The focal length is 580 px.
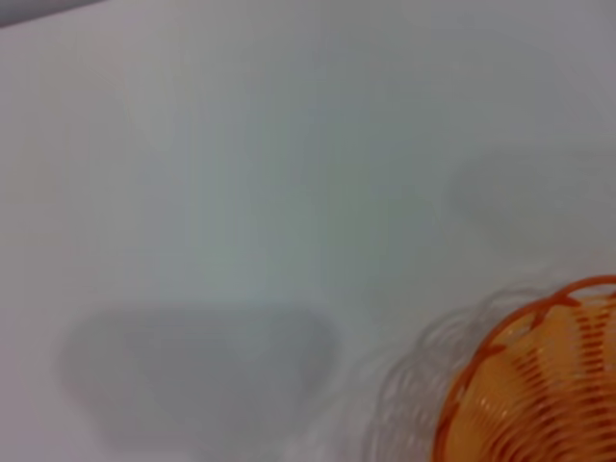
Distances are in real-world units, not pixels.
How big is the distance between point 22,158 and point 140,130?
0.166ft

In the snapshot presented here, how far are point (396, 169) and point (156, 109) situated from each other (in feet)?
0.378

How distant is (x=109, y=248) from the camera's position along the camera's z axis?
24.3 cm

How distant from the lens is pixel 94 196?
0.826ft

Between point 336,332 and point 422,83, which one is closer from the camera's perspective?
point 336,332

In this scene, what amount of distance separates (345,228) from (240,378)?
0.079m

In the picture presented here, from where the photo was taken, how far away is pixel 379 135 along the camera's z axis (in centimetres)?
28.1

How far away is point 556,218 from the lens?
10.72 inches

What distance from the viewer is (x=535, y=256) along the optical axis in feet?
0.861

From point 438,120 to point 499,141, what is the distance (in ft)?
0.101

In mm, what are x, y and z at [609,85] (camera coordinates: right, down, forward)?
(161, -78, 310)

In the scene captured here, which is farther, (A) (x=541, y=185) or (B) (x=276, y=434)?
(A) (x=541, y=185)

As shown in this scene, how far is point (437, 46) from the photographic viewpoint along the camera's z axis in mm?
309

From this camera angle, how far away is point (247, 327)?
0.235 metres

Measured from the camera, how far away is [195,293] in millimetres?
239

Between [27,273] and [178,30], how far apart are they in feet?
0.463

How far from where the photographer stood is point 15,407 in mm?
214

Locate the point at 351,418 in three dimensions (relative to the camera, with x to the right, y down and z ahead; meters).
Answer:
(0.019, 0.070, 0.224)

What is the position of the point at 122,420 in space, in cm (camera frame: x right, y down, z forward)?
(-6.5, 6.8, 21.6)

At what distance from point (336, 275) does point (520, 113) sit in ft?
0.432

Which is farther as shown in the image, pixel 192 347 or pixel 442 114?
pixel 442 114
